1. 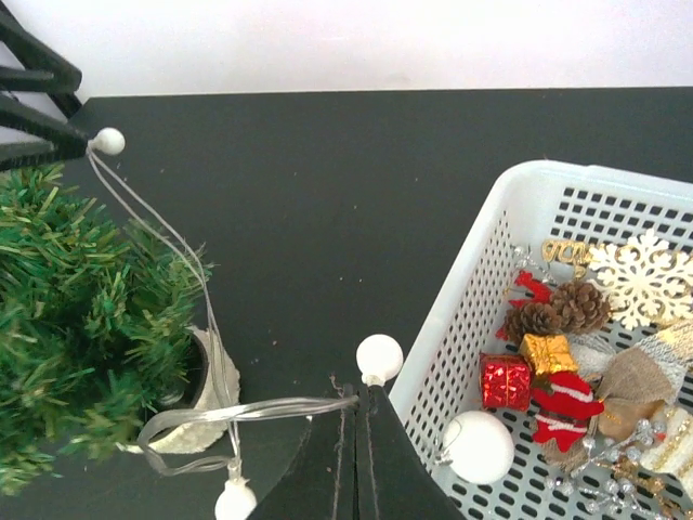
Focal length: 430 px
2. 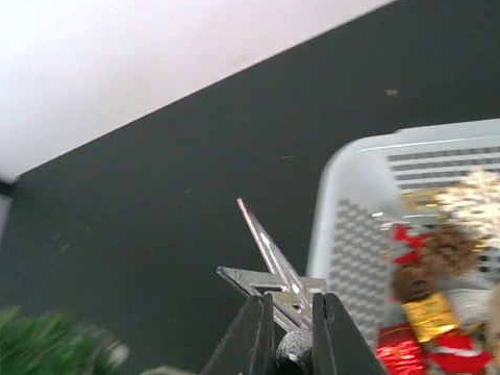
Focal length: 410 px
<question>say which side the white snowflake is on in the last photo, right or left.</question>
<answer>right</answer>
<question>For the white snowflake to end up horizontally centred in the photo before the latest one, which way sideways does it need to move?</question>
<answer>left</answer>
